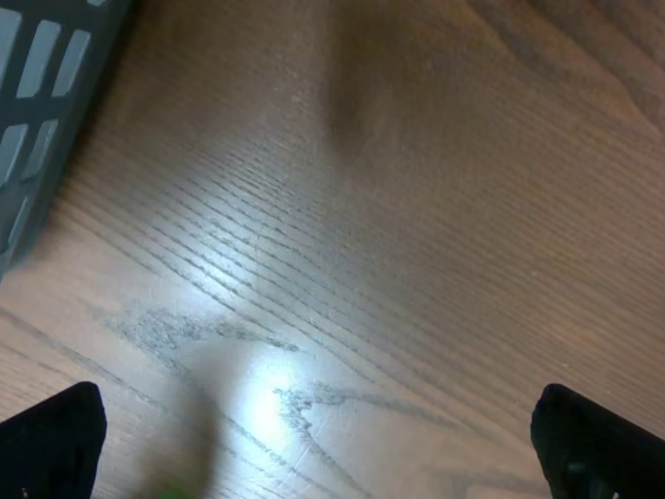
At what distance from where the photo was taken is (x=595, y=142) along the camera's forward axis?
0.220 m

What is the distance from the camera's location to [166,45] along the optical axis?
208 millimetres

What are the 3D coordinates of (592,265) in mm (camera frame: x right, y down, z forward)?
(135, 8, 238)

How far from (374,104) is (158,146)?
109 mm

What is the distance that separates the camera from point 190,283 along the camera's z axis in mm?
242

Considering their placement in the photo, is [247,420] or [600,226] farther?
[247,420]

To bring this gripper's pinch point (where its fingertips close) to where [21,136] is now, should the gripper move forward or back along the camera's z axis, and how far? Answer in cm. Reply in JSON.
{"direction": "forward", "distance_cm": 5.6}

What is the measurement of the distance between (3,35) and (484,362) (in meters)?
0.252

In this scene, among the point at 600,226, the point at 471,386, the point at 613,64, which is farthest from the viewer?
the point at 471,386

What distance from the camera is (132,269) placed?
24.0 centimetres

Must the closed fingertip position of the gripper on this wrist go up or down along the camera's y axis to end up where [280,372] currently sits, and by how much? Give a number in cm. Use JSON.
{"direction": "down", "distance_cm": 3.7}

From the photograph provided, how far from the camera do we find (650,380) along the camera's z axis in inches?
10.11

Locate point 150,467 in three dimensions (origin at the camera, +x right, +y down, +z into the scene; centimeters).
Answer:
(-11.5, 13.8, 27.8)

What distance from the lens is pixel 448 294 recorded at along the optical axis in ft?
0.797

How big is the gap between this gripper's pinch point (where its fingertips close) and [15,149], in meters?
0.139

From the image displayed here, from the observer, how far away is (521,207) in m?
0.230

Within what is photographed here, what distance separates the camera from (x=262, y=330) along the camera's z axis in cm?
25.0

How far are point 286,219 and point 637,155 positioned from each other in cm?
17.5

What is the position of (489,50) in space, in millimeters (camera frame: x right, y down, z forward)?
(72, -92, 209)

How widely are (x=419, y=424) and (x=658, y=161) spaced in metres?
0.187

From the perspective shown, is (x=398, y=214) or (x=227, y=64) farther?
(x=398, y=214)

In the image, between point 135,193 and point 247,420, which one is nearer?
point 135,193

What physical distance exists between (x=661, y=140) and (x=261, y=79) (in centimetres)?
19.4

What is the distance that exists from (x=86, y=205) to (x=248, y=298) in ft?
0.321

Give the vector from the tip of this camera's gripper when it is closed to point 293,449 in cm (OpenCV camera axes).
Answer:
(-2.0, 8.8, 17.8)

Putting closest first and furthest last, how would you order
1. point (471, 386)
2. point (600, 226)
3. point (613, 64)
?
point (613, 64) < point (600, 226) < point (471, 386)

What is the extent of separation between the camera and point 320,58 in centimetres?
21.0
